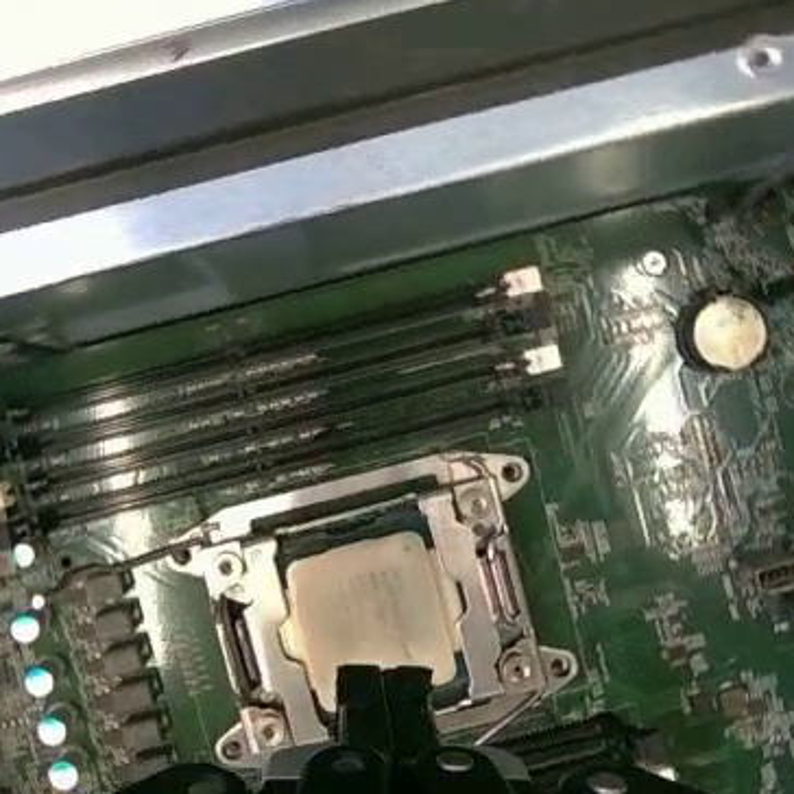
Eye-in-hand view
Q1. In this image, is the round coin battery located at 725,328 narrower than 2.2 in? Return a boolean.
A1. True

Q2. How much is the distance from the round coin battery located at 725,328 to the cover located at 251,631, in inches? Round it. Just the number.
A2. 6

